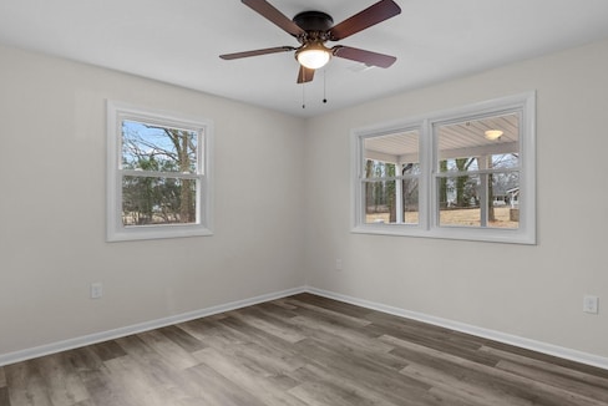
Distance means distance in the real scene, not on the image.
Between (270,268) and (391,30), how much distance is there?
3215 millimetres

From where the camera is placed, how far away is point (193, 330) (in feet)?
12.1

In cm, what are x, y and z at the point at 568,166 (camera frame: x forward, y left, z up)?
(286, -215, 30)

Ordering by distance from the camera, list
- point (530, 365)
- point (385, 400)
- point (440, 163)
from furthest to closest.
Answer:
point (440, 163)
point (530, 365)
point (385, 400)

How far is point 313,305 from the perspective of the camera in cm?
446

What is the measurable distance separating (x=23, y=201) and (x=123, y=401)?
184cm

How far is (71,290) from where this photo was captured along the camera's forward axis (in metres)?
3.30

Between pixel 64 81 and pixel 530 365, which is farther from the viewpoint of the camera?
pixel 64 81

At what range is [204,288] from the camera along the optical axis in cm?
418

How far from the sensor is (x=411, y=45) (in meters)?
2.89

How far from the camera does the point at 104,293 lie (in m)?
3.49

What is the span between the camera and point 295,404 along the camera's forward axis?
2.29 m

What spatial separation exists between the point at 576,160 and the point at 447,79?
1.40 m

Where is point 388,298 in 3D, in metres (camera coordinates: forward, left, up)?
(4.16, -0.98, -1.11)

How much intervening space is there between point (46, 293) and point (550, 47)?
4591 millimetres

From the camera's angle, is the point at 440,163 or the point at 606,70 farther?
the point at 440,163

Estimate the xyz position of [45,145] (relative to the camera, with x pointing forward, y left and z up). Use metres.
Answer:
(3.20, 2.15, 0.48)

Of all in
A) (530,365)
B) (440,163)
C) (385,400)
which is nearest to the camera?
(385,400)

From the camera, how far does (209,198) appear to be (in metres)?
4.24

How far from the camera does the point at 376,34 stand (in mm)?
2725

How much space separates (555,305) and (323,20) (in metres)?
2.87

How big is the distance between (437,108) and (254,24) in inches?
82.1
